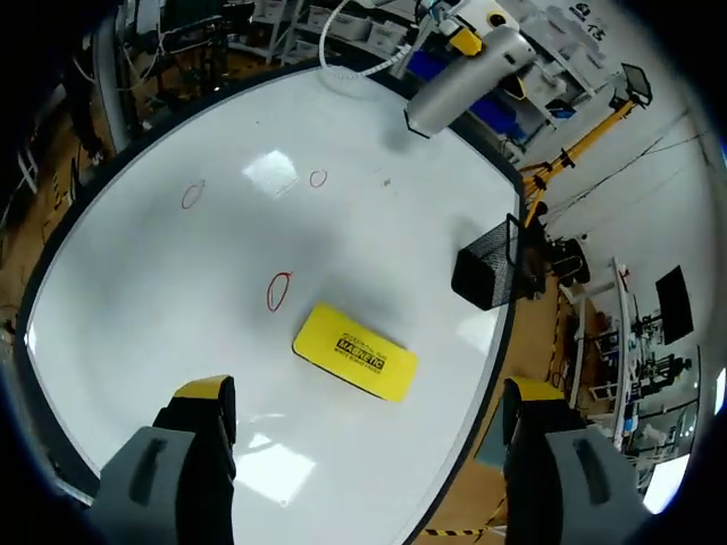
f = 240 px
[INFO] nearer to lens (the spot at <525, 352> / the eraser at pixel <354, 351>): The eraser at pixel <354, 351>
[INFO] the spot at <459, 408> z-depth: 24.0 cm
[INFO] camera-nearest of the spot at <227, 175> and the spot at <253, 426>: The spot at <253, 426>
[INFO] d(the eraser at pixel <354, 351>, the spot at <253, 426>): 11.8 cm
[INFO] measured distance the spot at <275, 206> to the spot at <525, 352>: 181.8 cm
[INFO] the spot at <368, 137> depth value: 34.5 cm
